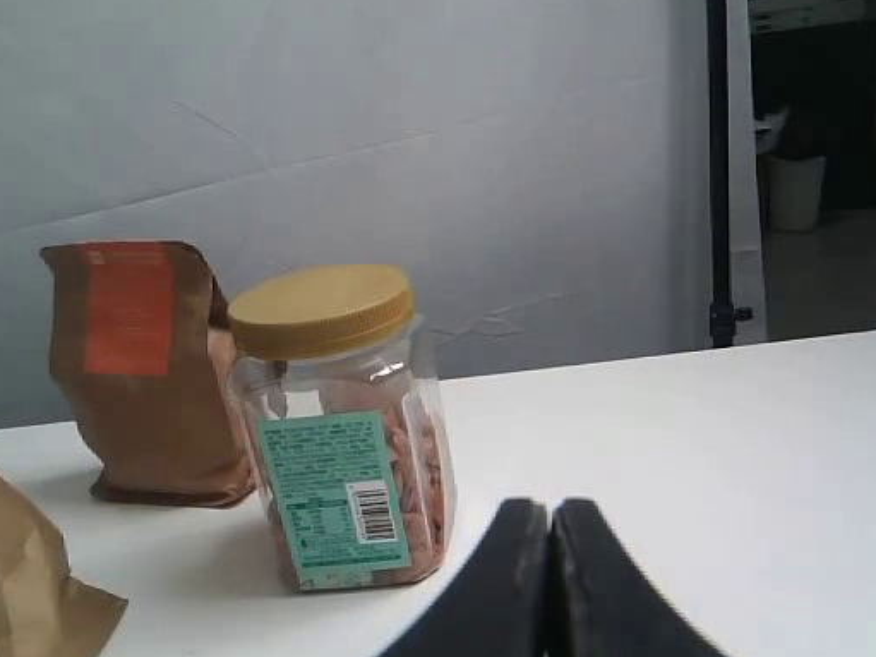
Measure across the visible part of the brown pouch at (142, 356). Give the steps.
Physical size ~ 18.4 cm
Edges: (127, 242), (162, 502)
Apparent size = sqrt((162 - 127)**2 + (502 - 242)**2) = 262 px
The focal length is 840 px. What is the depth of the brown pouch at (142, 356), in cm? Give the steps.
Depth = focal length * physical size / apparent size = 840 * 18.4 / 262 = 59.0 cm
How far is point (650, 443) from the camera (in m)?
0.583
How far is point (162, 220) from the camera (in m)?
0.920
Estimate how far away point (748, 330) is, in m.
0.960
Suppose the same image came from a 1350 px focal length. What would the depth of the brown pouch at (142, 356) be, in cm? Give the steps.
Depth = focal length * physical size / apparent size = 1350 * 18.4 / 262 = 94.8 cm
